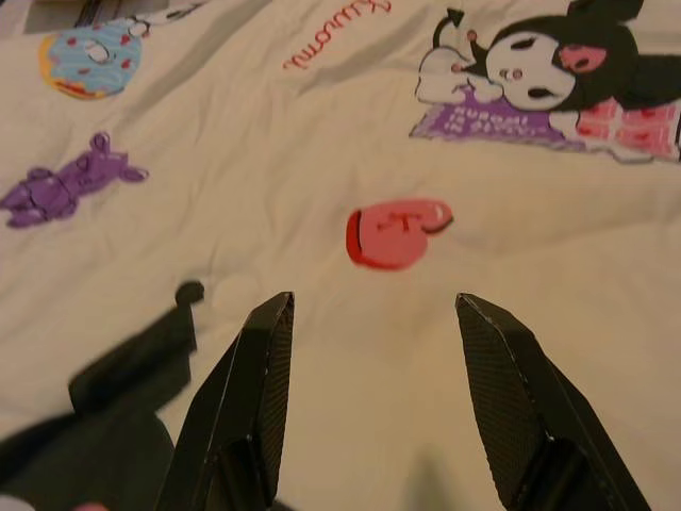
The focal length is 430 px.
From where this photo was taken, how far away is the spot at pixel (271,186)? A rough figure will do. Roughly 33 centimeters from the viewpoint.
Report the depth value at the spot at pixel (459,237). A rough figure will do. That's 26 centimeters.
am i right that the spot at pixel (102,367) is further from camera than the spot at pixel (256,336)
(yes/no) Yes.
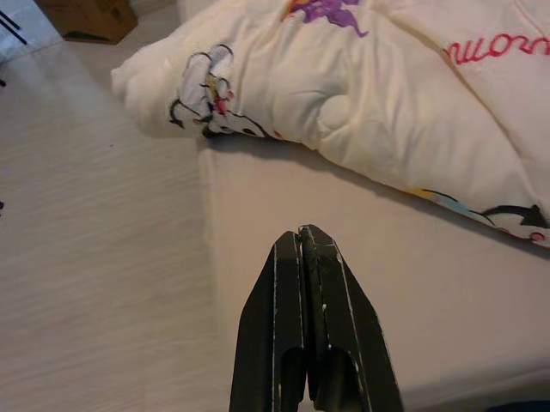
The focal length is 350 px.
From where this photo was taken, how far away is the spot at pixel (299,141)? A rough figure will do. Roughly 39 centimeters from the viewpoint.
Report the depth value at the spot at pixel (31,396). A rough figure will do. That's 78 centimeters.
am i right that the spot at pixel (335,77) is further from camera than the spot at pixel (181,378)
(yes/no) No.
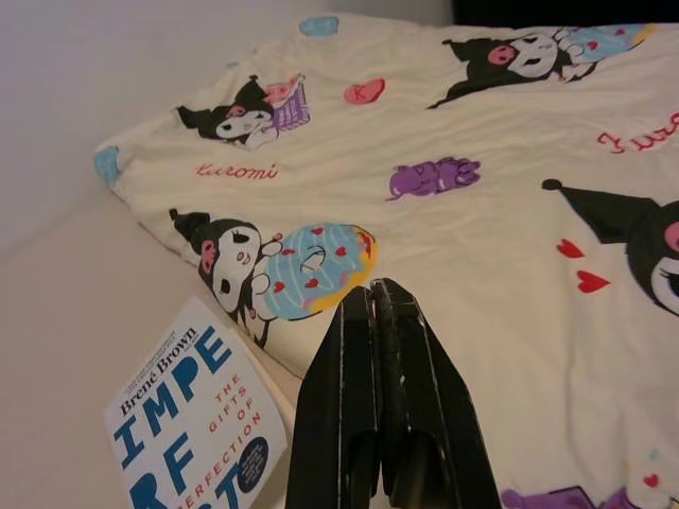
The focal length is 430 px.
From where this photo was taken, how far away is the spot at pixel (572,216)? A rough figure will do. Roughly 39 centimeters from the viewpoint.
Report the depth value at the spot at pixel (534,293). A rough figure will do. That's 35 centimeters.
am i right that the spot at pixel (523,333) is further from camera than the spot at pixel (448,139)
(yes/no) No.
